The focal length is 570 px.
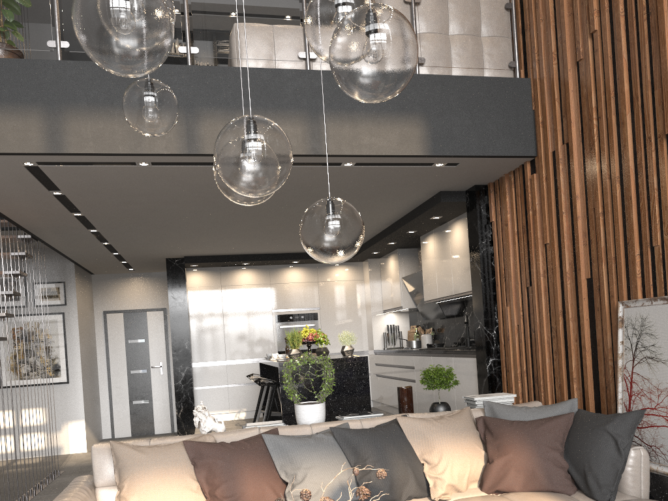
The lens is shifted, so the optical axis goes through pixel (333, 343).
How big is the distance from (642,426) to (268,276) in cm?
620

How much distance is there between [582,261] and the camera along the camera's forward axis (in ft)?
12.9

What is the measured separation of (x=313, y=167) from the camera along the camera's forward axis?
4.32 meters

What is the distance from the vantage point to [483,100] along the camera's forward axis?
4312 millimetres

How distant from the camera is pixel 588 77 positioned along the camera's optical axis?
12.3 ft

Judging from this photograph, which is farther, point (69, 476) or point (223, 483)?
point (69, 476)

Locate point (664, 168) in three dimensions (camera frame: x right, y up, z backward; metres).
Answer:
(1.85, 0.98, -3.20)

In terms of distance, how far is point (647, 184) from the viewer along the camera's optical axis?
3.36 metres

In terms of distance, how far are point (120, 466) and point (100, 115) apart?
227 cm

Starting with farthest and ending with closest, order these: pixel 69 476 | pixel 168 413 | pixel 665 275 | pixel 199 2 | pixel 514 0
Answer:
pixel 168 413
pixel 69 476
pixel 514 0
pixel 199 2
pixel 665 275

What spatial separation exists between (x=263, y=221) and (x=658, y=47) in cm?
388

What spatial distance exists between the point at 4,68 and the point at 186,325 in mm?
4729

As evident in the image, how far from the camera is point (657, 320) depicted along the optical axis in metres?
3.28

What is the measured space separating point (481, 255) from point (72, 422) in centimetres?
602

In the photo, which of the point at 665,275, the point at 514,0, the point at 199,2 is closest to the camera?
the point at 665,275

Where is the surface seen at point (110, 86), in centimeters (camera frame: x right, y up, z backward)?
(-146, 169, -374)

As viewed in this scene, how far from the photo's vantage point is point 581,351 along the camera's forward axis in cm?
405

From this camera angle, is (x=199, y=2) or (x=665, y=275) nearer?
(x=665, y=275)

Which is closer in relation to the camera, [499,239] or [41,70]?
[41,70]

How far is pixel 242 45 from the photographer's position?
4.01m

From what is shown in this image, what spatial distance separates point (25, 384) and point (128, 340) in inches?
70.4

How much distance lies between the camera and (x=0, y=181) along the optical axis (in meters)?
4.17

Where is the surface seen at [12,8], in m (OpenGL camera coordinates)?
(-2.08, 2.17, -3.69)
